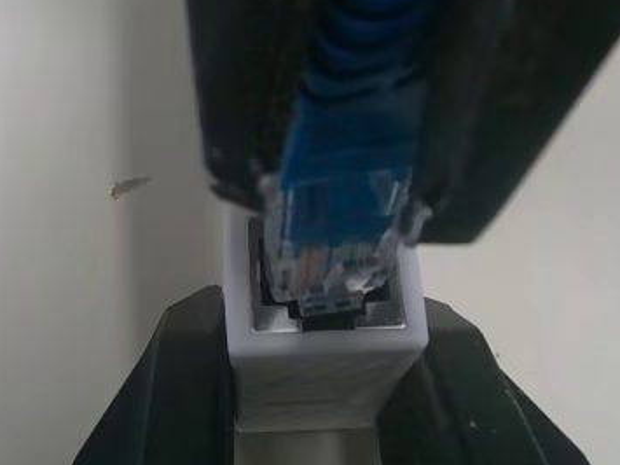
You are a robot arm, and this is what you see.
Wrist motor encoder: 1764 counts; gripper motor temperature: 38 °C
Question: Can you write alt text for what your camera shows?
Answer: A clear plug on a blue cable meets the socket of a white block held between dark gripper fingers.

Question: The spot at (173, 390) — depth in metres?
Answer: 0.067 metres

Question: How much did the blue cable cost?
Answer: I can't tell from a photo.

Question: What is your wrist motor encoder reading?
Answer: My wrist motor encoder reads 1764 counts.

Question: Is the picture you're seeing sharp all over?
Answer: No, it looks soft, and the things at the top are especially blurry.

